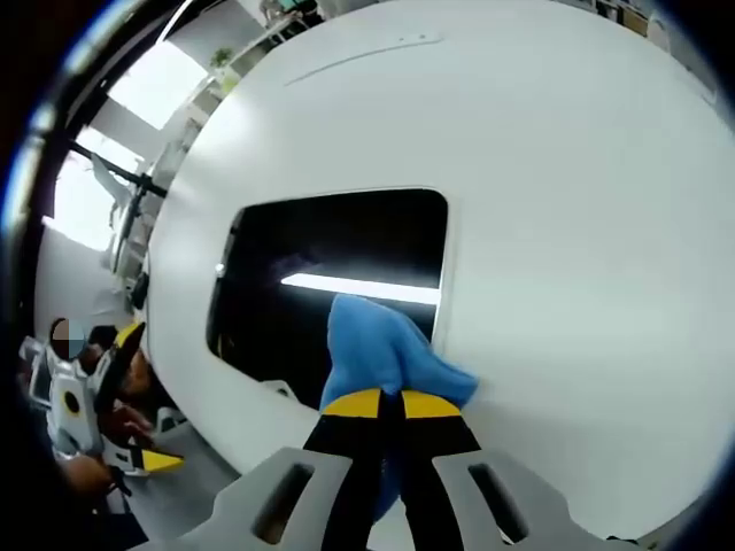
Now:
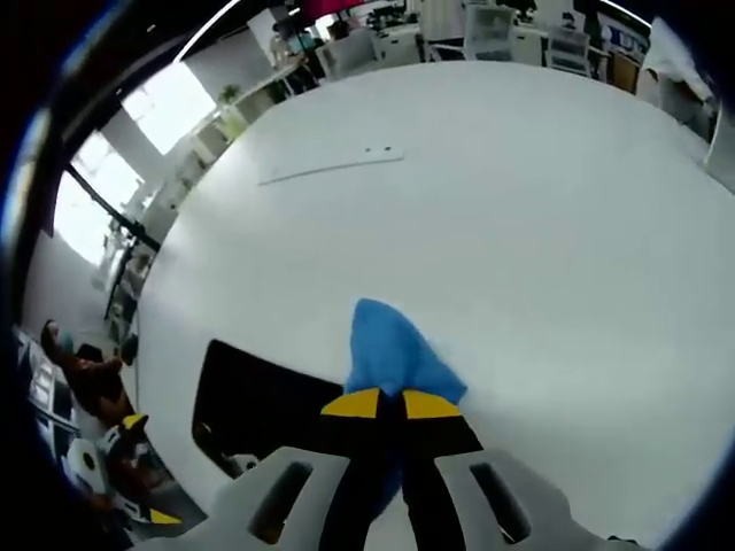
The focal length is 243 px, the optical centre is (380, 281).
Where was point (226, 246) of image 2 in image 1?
[251, 136]
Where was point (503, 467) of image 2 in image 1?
on the gripper
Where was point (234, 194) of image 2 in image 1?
[253, 103]
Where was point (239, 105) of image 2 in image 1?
[233, 64]
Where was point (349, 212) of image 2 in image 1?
[393, 74]
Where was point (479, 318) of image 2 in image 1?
[548, 130]
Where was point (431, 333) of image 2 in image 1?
[508, 138]
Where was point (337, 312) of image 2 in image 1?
[398, 134]
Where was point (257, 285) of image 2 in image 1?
[294, 144]
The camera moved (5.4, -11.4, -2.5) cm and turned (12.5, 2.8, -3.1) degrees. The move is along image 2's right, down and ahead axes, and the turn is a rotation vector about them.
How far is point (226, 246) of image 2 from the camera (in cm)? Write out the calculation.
Same point in image 1: (251, 136)
Lens distortion: too large to triangulate
Depth ~ 35.2 cm
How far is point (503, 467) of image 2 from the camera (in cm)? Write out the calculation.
Same point in image 1: it moves with the camera, so can't triangulate
Depth ~ 4.8 cm
